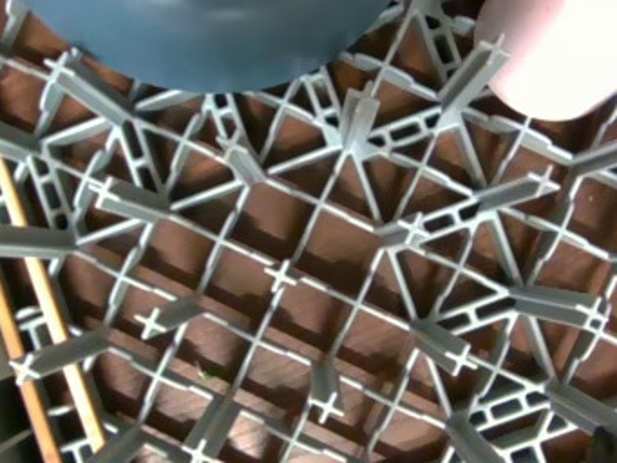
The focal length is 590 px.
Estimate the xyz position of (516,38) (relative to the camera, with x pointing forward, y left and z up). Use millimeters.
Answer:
(250, -87, 80)

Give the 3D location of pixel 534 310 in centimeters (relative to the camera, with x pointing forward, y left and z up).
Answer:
(27.6, -10.6, -3.7)

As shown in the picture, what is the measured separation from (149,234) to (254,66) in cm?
10.5

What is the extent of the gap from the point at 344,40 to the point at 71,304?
19.7 cm

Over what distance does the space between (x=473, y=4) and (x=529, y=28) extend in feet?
0.259

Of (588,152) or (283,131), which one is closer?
(588,152)

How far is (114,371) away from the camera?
312 millimetres

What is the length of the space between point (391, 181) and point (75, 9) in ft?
0.549

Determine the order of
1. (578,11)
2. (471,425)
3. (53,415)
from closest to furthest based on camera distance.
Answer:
(578,11), (471,425), (53,415)

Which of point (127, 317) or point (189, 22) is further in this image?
point (127, 317)

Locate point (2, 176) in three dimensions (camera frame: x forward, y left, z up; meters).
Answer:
(0.299, 0.157, 0.028)

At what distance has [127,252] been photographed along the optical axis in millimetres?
311

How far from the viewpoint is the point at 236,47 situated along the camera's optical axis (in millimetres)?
238

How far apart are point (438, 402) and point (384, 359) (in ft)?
0.118

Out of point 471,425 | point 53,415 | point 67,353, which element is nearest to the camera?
point 67,353

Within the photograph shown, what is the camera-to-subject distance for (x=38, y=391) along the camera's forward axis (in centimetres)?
29.7

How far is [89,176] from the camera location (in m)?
0.296

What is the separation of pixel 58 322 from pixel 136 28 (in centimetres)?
15.4

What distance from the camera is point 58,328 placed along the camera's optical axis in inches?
11.57

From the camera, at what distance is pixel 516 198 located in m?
0.251

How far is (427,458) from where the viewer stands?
0.306m

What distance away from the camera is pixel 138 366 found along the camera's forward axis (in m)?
0.293

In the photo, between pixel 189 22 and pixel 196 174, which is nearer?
pixel 189 22
